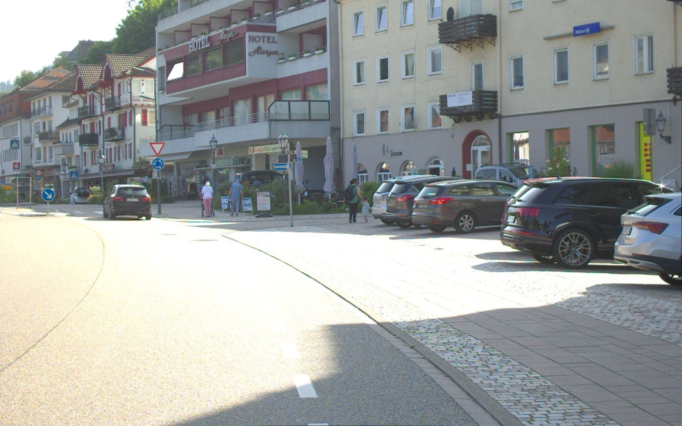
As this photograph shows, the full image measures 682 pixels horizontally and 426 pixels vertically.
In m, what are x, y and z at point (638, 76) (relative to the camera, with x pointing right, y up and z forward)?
(12.64, 5.57, 51.40)

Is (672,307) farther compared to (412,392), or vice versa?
(672,307)

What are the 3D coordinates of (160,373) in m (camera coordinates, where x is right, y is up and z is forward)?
(-1.50, -1.38, 10.23)

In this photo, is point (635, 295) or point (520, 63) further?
point (520, 63)

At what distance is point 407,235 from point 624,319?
68.5 ft

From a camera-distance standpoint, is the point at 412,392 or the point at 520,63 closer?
the point at 412,392

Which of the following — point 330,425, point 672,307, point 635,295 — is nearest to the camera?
point 330,425

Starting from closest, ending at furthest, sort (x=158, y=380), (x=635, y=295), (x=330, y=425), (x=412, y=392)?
(x=330, y=425)
(x=412, y=392)
(x=158, y=380)
(x=635, y=295)

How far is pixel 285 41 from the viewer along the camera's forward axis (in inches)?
3110

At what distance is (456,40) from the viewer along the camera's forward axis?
198 feet

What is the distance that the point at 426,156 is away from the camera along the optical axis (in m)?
64.5

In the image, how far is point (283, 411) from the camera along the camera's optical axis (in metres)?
8.60

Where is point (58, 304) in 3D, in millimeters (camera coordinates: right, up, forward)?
(-3808, -1286, 16513)

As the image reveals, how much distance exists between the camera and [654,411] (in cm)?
845

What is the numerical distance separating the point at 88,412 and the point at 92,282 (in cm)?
1174

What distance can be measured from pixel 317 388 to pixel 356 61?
61.9m

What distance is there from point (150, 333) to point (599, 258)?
1151cm

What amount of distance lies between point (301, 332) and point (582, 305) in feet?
13.7

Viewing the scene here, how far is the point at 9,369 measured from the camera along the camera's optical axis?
10514mm

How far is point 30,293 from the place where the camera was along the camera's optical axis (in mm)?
18261

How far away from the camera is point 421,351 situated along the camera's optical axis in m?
11.7

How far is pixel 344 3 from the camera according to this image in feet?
238

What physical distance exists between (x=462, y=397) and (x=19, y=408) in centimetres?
323
